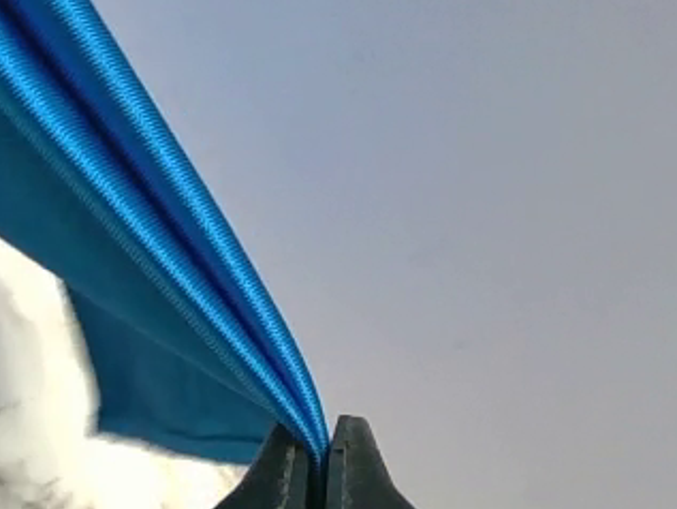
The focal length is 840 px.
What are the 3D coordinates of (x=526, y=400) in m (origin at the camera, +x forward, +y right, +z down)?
(0.368, 0.084, 0.065)

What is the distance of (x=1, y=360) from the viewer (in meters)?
0.380

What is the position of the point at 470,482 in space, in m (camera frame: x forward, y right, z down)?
(0.404, 0.065, 0.112)

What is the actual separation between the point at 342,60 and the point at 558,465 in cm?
20.3

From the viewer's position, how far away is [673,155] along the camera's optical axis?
29.3 centimetres

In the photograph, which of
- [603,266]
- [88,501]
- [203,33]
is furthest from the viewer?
[88,501]

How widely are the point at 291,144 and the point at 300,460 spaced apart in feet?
0.839

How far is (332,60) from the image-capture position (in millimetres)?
335

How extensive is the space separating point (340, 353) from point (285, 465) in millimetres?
288

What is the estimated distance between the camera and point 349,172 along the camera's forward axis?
1.163 feet

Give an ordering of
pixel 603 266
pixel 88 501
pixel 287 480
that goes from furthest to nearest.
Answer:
pixel 88 501 → pixel 603 266 → pixel 287 480

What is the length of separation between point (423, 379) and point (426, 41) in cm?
15.4

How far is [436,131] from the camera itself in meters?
0.329

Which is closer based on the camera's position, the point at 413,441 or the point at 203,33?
the point at 203,33

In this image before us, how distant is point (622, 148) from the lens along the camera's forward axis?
300 millimetres

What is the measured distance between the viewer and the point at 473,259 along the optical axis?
0.347 meters

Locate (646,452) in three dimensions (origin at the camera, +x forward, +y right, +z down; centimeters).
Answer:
(35.3, 13.3, 8.5)

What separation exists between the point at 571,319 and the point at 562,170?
65 mm

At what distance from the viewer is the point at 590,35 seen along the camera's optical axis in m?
0.288

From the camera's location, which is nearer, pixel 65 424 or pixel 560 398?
pixel 560 398

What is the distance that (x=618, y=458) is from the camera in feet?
1.182

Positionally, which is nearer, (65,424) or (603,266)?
(603,266)

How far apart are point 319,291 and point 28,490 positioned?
159 millimetres
